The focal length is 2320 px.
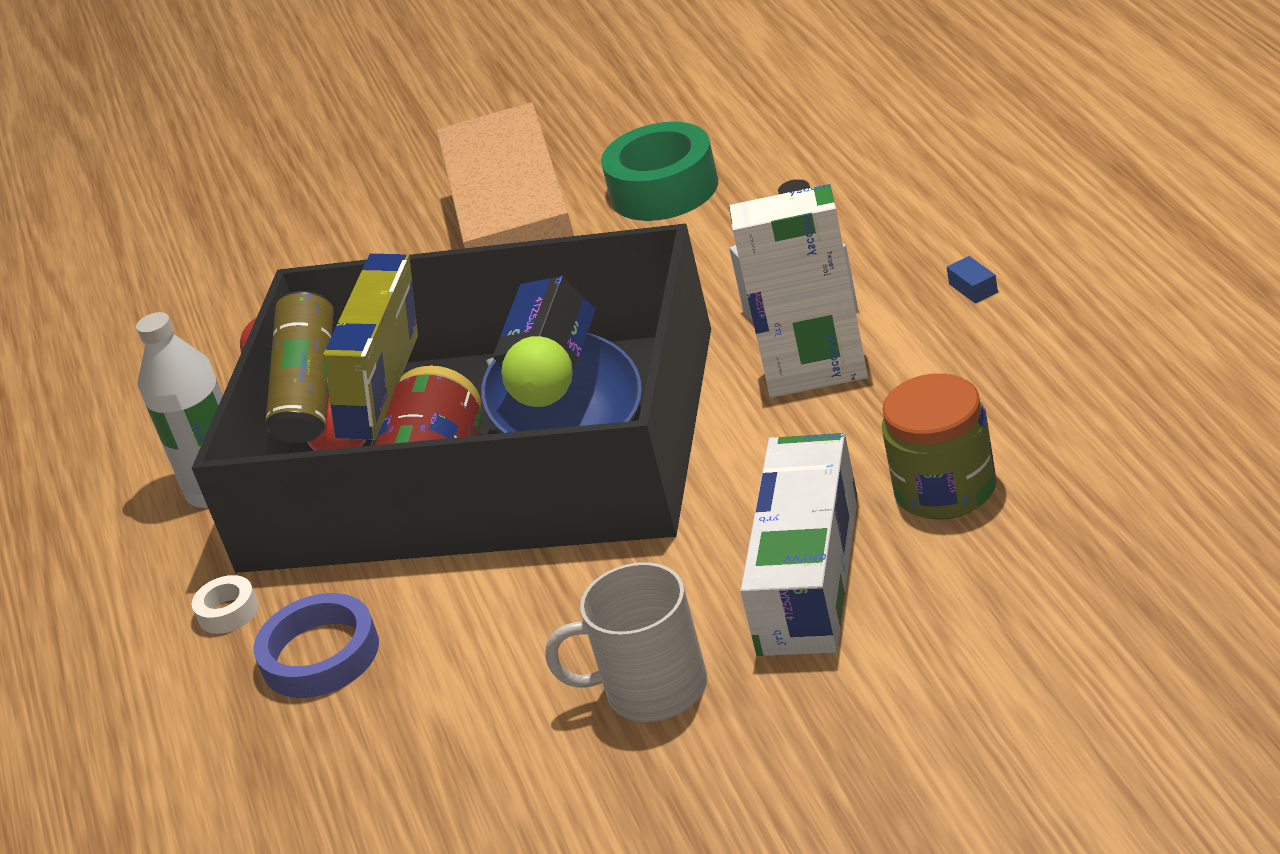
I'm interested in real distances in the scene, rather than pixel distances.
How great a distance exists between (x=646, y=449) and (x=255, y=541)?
1.212 feet

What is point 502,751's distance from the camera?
1.80 meters

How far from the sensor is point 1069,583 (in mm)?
1811

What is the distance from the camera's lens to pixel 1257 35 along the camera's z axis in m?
2.40

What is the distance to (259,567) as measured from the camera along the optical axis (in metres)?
2.04

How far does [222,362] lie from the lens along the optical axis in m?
2.33

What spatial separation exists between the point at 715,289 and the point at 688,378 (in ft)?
0.66

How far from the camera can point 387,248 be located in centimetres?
243.7

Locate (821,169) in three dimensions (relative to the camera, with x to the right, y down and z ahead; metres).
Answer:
(0.186, -0.264, 2.378)

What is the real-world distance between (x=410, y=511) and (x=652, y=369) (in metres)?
0.24

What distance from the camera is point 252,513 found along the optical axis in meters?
2.00

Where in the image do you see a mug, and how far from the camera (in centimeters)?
[642, 658], 174.8 centimeters

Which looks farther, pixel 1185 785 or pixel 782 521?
pixel 782 521

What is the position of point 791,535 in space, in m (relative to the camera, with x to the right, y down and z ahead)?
(0.119, 0.085, 1.818)

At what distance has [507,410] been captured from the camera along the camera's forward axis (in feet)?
6.88

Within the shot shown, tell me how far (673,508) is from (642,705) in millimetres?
232

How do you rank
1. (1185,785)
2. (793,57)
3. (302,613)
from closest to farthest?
(1185,785)
(302,613)
(793,57)

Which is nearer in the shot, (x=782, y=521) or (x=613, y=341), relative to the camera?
(x=782, y=521)
